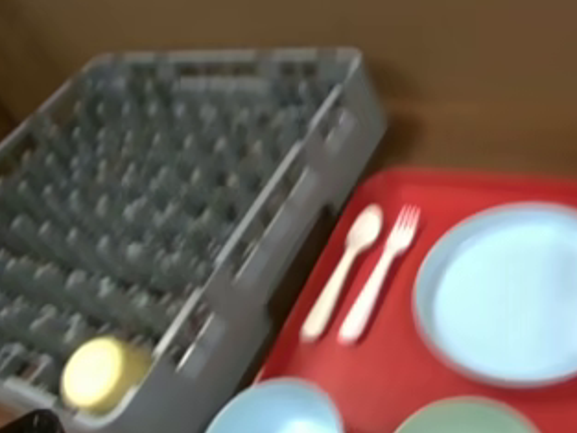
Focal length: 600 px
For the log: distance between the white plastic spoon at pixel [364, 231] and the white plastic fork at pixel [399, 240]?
about 4.2 cm
